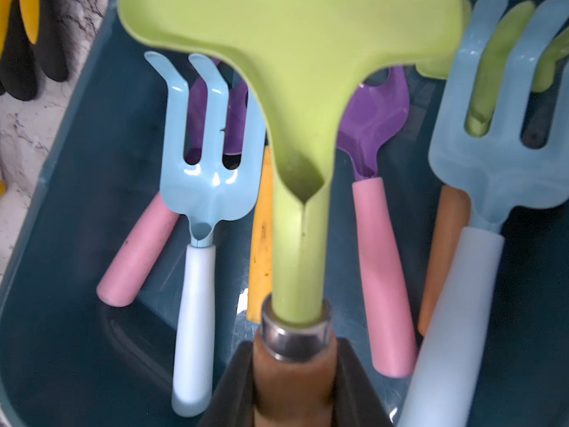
line length the hand rake seen at (203, 189) to the dark teal storage box seen at (29, 297) = 11 cm.
closer to viewer the surface at (159, 262) vs the surface at (147, 98) = The surface at (147, 98).
the surface at (250, 284) distance from lens = 17 cm.
